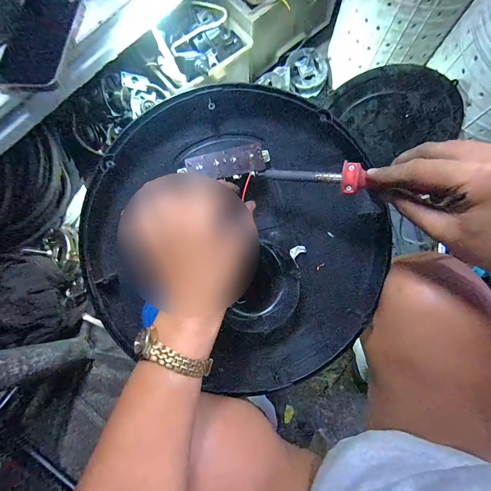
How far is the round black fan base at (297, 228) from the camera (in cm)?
31.5
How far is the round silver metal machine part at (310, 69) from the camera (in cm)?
76.2
